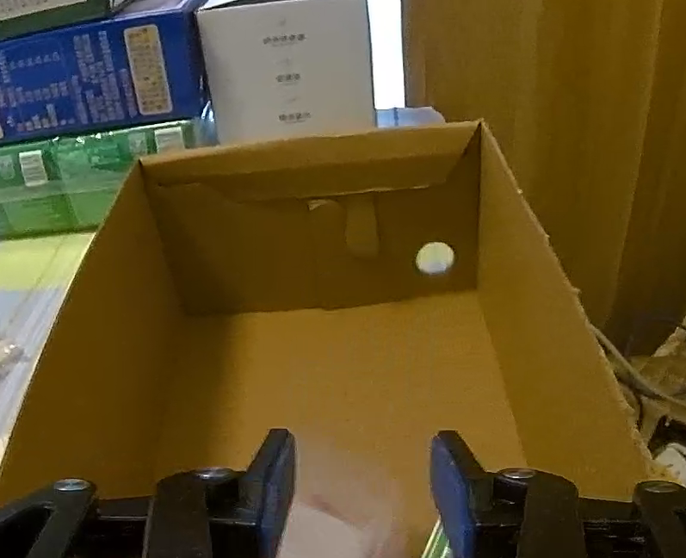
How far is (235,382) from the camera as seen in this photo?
1.321 ft

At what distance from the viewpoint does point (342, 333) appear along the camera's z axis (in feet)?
1.41

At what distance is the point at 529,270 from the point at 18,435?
0.23 meters

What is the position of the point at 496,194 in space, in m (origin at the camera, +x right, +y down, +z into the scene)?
(0.086, -0.048, 0.355)

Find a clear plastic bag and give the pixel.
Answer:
(338, 547)

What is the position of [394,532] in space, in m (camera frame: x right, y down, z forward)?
(0.026, 0.128, 0.310)

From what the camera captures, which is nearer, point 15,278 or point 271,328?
point 271,328

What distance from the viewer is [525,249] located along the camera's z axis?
0.30m

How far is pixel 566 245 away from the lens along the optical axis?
83.0 centimetres

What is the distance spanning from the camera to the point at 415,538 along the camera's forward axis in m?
0.31

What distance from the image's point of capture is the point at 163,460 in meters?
0.35

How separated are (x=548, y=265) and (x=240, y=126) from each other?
331mm

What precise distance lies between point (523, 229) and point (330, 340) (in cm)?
17.0

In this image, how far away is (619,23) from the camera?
64.5 centimetres

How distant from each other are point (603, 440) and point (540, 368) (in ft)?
0.29

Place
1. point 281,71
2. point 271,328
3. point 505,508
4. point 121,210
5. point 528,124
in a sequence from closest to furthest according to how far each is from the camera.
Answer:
1. point 505,508
2. point 121,210
3. point 271,328
4. point 281,71
5. point 528,124

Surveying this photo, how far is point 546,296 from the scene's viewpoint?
0.27 metres

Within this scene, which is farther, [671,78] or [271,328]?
[671,78]
